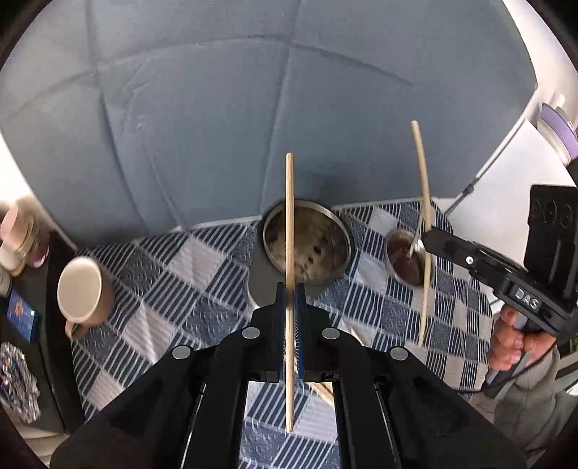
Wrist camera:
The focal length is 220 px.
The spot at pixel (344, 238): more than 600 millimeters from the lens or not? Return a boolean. False
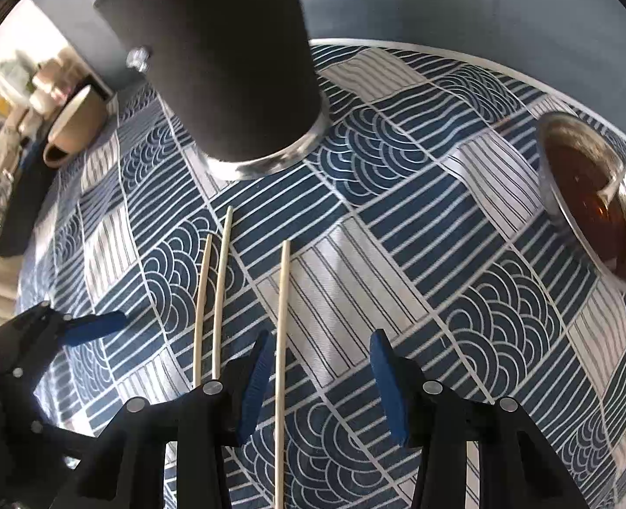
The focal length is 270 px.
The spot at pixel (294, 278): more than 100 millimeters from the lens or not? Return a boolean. True
